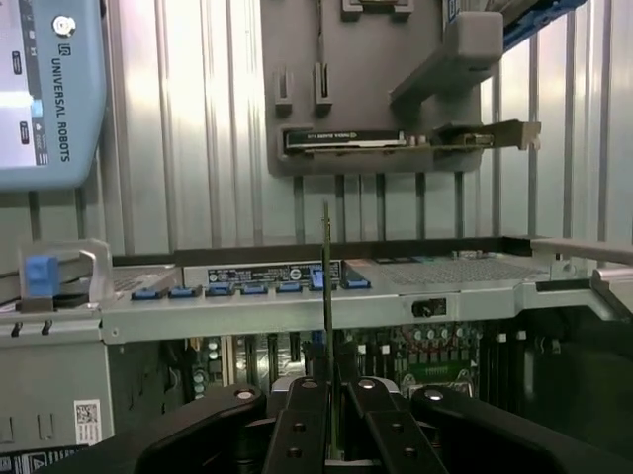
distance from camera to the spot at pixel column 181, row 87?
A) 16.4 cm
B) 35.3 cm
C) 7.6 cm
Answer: B
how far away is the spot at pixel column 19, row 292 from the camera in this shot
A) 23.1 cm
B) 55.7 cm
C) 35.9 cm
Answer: A
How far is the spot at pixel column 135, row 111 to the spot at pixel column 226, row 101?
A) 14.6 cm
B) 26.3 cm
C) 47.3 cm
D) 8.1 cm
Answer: D
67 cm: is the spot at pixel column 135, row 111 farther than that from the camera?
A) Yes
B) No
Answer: B
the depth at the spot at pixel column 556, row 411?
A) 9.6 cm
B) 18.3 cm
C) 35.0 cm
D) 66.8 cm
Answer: C
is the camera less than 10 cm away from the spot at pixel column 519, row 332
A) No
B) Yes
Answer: A
